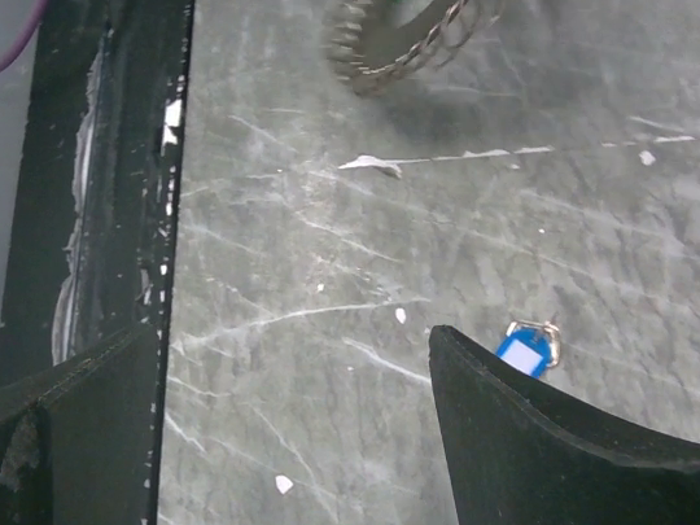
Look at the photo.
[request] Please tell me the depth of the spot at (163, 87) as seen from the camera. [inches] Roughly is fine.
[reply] About 14 inches.
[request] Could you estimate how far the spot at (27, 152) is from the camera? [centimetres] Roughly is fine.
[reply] About 37 centimetres.
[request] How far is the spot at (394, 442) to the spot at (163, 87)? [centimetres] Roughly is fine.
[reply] About 26 centimetres.
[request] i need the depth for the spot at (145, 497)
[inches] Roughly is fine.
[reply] About 12 inches.
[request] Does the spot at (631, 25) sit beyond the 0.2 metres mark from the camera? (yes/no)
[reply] Yes.
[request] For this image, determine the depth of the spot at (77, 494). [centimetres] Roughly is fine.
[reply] About 10 centimetres.
